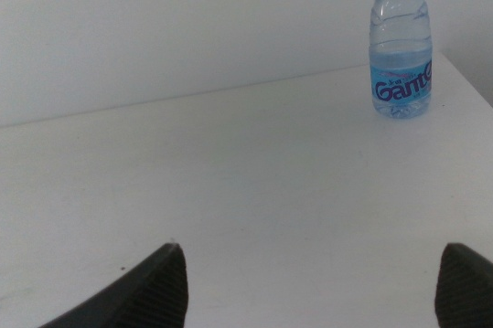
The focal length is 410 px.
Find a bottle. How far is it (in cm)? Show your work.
Location: (401, 40)
Edge pixels: (369, 59), (431, 59)
Size in pixels = 431 - 369 = 62 px
True size ~ 6.3 cm
Distance from the camera = focal length * true size / size in pixels = 410 * 6.3 / 62 = 41.7 cm
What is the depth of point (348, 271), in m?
0.30
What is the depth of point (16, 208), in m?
0.44
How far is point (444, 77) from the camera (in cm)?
54.1
